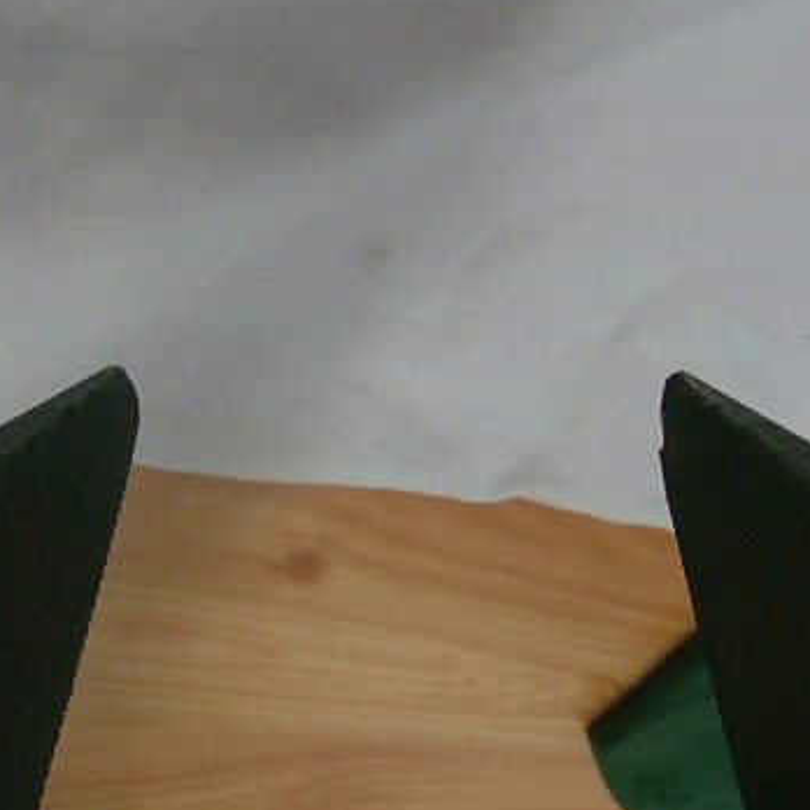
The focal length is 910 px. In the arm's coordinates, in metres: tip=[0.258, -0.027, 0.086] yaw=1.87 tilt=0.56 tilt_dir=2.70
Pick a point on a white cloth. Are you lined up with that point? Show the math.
White cloth: at (410, 82)
Where the gripper would land: (267, 222)
Error right in the image ≈ 0.036 m
Error up in the image ≈ 0.030 m
Image right, in the arm's axes = (cos(yaw), sin(yaw)) = (cos(1.87), sin(1.87)) = (-0.295, 0.956)
Image up, in the arm's axes = (-sin(yaw), cos(yaw)) = (-0.956, -0.295)
Move = error right × image right + error up × image up = 0.036 × (-0.295, 0.956) + 0.030 × (-0.956, -0.295) = (-0.039, 0.026) m
Target = tip + move = (0.258, -0.027) + (-0.039, 0.026) = (0.219, -0.001) m
Distance to move = √((-0.039)² + 0.026²) = 0.047 m
Lined up (within 0.02 m)? 0.047 ≥ 0.02, so no
